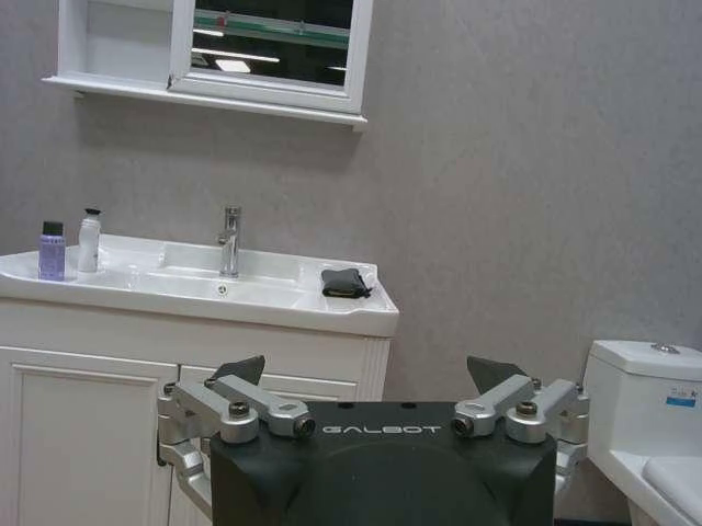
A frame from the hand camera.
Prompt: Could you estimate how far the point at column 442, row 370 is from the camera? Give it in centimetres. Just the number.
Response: 128.4

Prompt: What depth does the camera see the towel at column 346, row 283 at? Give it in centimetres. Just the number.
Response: 106.4

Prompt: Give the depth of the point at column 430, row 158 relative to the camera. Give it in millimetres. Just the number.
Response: 1188

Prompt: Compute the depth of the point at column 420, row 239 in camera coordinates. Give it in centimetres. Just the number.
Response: 122.4

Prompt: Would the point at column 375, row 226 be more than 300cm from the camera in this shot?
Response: No

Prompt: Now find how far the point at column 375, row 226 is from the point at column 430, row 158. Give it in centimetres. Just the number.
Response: 24.3

